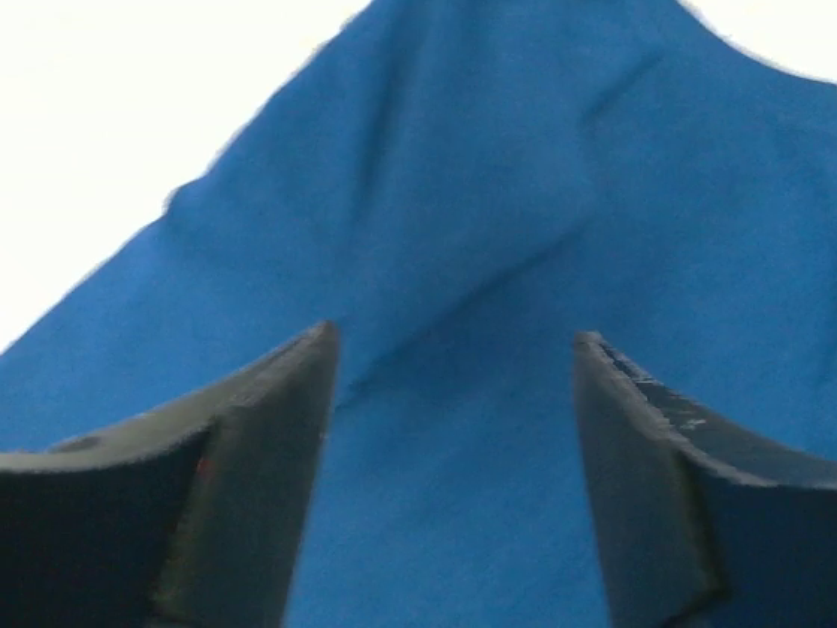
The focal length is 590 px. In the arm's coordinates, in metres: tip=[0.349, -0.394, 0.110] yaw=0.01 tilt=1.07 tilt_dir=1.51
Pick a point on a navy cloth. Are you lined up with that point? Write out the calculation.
Navy cloth: pixel (523, 157)
Where the gripper would land, going straight down: (434, 357)
Offset right in the picture ≈ 0.036 m
Offset up in the picture ≈ 0.085 m
Picture right, in the arm's axes = (cos(yaw), sin(yaw)) = (cos(0.01), sin(0.01)) = (1.000, 0.010)
Picture up, in the arm's axes = (-sin(yaw), cos(yaw)) = (-0.010, 1.000)
Move = offset right × picture right + offset up × picture up = 0.036 × (1.000, 0.010) + 0.085 × (-0.010, 1.000) = (0.035, 0.085) m
Goal = tip + move = (0.349, -0.394) + (0.035, 0.085) = (0.384, -0.309) m
Length of the move = √(0.035² + 0.085²) = 0.092 m
Lined up (within 0.02 m)? 0.092 ≥ 0.02, so no
